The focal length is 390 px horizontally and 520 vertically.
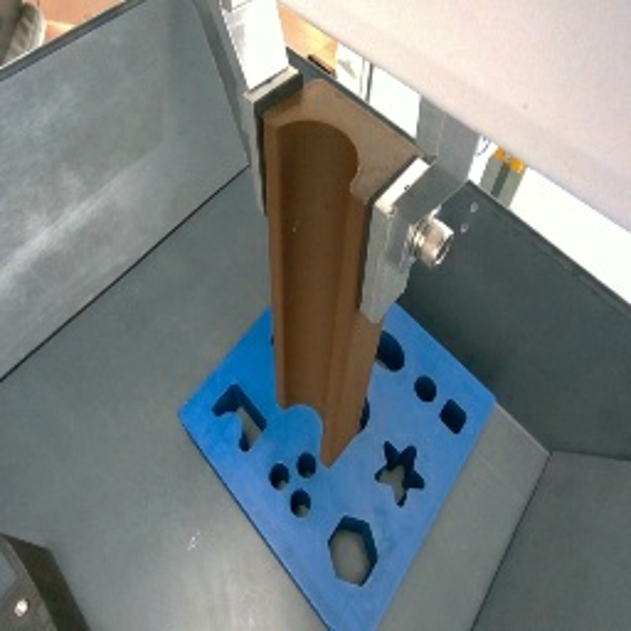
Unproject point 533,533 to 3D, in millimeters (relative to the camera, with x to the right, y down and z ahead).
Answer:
(219, 160, 371)

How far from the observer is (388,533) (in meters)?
0.338

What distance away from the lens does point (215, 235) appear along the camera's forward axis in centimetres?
53.7

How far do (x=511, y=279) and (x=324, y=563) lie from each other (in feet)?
0.892

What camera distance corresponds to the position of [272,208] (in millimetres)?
144

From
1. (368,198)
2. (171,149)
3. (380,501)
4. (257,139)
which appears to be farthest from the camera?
(171,149)

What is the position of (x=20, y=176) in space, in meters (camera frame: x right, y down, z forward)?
(-0.335, -0.122, 0.444)

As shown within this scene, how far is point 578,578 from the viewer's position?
1.070ft

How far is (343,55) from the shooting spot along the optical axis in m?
0.480

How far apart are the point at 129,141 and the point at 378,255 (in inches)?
19.36

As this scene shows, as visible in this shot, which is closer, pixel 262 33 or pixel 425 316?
pixel 262 33

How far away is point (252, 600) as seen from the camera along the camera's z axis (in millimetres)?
359

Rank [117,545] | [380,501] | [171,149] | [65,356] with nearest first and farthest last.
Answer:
[380,501]
[117,545]
[65,356]
[171,149]

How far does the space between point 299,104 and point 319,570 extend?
0.292 meters

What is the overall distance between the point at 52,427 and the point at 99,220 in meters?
0.196

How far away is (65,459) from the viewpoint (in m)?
0.409

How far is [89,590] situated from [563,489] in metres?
0.467

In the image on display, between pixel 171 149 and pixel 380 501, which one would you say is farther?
pixel 171 149

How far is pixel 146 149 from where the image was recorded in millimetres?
513

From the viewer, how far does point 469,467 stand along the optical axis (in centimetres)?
41.3

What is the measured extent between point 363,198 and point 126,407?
408mm

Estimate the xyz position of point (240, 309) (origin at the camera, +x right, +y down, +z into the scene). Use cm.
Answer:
(-8.6, -0.6, 48.8)
